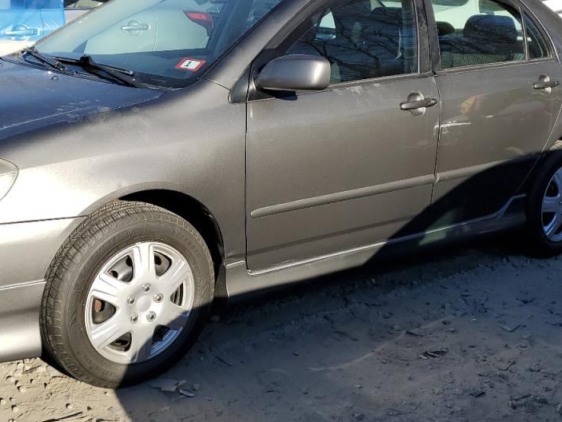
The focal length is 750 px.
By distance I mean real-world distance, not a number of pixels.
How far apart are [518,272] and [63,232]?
293cm

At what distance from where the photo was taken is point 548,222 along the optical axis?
4.74 metres

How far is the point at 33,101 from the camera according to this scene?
9.88ft

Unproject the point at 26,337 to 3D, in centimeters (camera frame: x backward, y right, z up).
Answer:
(-274, -95, -47)

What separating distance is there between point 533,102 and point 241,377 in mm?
2346

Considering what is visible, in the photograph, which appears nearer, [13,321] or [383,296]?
[13,321]

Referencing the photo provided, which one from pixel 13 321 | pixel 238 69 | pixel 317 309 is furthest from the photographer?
pixel 317 309

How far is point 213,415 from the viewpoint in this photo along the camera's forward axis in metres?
2.96

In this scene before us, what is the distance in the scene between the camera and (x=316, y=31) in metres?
3.45

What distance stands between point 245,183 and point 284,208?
25cm

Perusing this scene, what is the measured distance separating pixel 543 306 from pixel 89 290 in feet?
8.32

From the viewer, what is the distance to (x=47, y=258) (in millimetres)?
2679

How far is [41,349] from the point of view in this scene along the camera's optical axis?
111 inches

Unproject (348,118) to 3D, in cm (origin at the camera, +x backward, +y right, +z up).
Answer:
(-347, 31, 43)

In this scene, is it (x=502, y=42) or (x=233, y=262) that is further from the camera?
(x=502, y=42)

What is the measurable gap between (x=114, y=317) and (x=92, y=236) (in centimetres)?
37

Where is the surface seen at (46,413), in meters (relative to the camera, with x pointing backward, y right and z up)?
(-2.88, -0.91, -0.79)

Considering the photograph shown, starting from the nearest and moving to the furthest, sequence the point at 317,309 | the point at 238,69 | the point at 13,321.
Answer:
the point at 13,321
the point at 238,69
the point at 317,309

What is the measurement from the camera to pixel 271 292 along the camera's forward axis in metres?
3.43

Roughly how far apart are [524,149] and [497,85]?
0.46 metres

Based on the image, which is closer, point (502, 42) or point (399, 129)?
point (399, 129)

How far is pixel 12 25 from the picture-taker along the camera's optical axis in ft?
19.0

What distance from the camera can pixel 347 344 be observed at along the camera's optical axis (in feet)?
11.8
